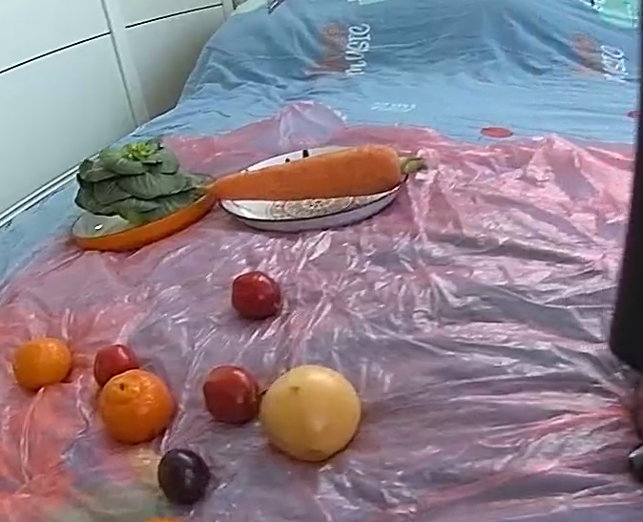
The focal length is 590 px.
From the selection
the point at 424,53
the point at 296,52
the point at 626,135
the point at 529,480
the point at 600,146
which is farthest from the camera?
the point at 296,52

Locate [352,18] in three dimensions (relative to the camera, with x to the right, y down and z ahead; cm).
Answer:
(7.0, -55.9, 126.1)

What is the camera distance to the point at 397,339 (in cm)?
35.6

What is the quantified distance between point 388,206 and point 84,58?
1139 millimetres

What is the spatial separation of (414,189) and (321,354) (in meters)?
0.250

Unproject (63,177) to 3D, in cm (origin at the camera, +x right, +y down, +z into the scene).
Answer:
(-61.1, -23.0, 132.3)

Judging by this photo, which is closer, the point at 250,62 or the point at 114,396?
the point at 114,396

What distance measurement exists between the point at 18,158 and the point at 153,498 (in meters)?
1.144

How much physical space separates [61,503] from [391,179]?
0.405 metres

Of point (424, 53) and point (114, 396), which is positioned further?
point (424, 53)

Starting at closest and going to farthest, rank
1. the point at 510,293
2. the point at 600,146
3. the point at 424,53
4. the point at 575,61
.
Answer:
1. the point at 510,293
2. the point at 600,146
3. the point at 575,61
4. the point at 424,53

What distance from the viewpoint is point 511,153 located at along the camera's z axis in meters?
0.613

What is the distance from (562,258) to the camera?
0.398 m

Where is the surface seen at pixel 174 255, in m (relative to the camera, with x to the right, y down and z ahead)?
(-0.129, -0.008, 0.510)

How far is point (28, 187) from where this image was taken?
4.015 ft

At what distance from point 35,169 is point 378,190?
39.06 inches

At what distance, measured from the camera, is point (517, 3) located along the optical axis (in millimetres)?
1110

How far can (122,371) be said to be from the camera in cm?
36.9

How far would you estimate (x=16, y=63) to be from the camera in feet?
3.817

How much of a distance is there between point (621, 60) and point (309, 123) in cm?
73.2

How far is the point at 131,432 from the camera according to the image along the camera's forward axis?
12.81 inches

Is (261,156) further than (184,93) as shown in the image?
No

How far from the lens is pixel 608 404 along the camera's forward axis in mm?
291
